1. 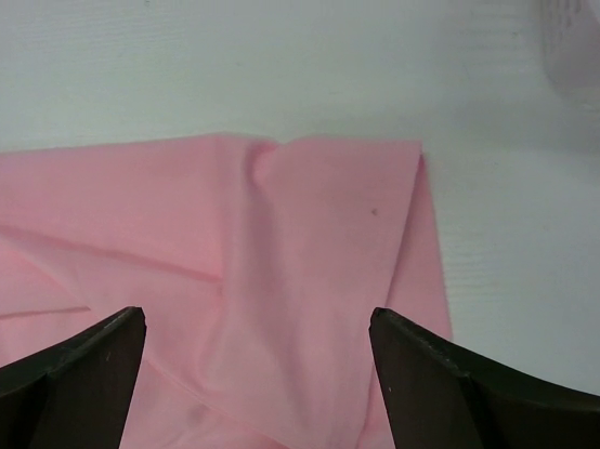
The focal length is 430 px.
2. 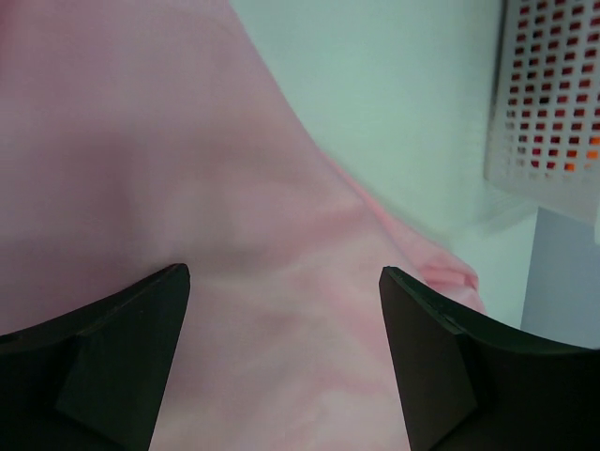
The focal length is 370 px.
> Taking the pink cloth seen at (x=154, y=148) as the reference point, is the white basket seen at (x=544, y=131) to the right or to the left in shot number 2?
right
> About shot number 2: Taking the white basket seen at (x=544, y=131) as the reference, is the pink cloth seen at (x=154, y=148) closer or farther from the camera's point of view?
closer
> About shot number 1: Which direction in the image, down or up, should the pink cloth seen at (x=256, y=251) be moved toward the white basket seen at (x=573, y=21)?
up
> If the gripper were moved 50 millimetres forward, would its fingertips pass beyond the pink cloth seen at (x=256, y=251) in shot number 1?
no
